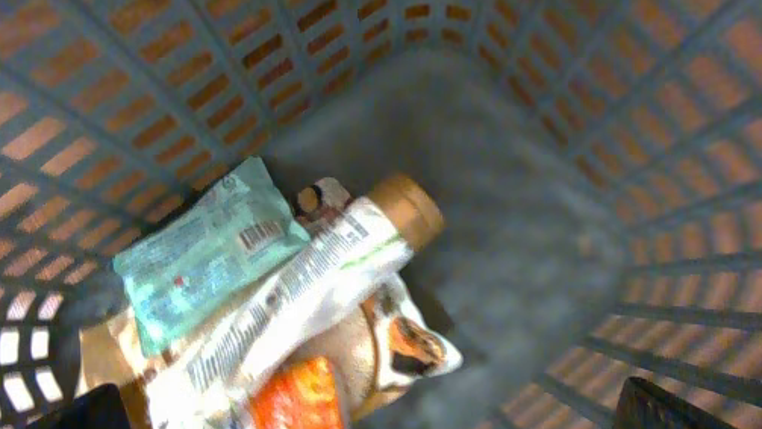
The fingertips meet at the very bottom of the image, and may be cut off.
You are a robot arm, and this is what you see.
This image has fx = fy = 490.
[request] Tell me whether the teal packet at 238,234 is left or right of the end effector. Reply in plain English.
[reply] Easy: left.
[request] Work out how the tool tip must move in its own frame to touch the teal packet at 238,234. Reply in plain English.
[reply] You'd move 0.084 meters left, 0.061 meters down and 0.202 meters forward.
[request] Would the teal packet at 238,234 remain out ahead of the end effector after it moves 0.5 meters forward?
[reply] no
